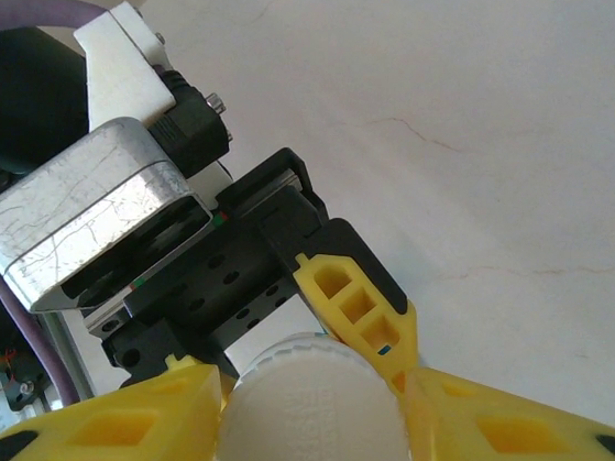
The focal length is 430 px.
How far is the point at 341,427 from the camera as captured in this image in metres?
0.089

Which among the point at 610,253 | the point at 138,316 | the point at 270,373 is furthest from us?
the point at 610,253

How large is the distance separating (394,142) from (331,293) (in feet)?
0.905

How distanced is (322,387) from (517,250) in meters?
0.293

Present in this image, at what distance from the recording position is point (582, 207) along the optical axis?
0.326 m

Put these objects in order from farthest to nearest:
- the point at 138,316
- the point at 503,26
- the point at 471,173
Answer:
the point at 503,26, the point at 471,173, the point at 138,316

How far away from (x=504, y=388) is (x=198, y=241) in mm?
266

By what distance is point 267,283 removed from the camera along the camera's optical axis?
0.610ft

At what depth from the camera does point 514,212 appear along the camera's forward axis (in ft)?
1.125

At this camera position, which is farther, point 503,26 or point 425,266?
point 503,26

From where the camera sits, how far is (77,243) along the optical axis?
9.2 centimetres

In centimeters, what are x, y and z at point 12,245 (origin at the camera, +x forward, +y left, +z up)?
(9.1, 6.3, -0.3)

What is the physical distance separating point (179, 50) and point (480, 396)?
1.826 feet

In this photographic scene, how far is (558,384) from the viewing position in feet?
0.990

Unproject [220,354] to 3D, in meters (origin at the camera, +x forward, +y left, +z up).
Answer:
(0.184, 0.037, -0.053)

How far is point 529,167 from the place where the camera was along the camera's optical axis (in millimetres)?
347

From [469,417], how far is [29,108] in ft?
0.571

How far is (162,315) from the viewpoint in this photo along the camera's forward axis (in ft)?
0.514

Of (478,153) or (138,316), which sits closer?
(138,316)

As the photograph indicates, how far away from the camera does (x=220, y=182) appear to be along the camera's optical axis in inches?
6.43

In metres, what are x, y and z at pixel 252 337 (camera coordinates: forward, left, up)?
(0.396, 0.050, -0.098)

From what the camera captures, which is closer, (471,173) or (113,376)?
(471,173)

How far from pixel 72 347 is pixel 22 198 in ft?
1.479
